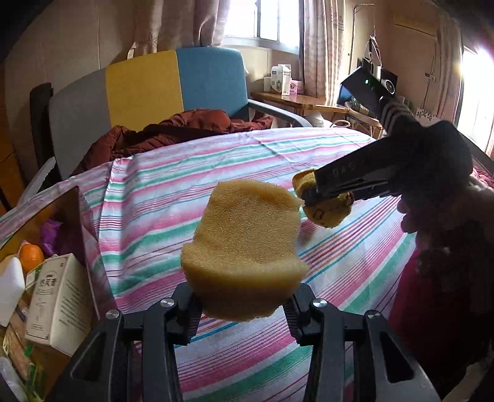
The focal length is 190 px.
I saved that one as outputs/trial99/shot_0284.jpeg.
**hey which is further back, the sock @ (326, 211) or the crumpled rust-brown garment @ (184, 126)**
the crumpled rust-brown garment

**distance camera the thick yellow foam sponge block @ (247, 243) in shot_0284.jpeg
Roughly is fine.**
3 inches

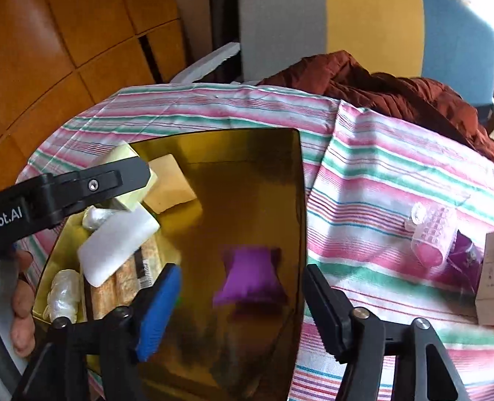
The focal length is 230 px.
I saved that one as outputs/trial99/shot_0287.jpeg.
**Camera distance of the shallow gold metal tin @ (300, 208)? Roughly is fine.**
7 inches

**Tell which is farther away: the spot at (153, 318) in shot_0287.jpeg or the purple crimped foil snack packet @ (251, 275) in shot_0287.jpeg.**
the purple crimped foil snack packet @ (251, 275) in shot_0287.jpeg

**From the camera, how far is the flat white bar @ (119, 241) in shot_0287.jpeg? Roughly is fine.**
8 inches

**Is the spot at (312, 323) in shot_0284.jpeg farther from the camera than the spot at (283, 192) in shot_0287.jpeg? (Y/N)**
N

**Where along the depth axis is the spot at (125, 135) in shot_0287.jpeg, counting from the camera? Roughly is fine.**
16 inches

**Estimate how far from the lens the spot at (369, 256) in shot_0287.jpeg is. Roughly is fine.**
7 inches

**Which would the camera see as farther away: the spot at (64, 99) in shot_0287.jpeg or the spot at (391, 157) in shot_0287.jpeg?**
the spot at (64, 99) in shot_0287.jpeg

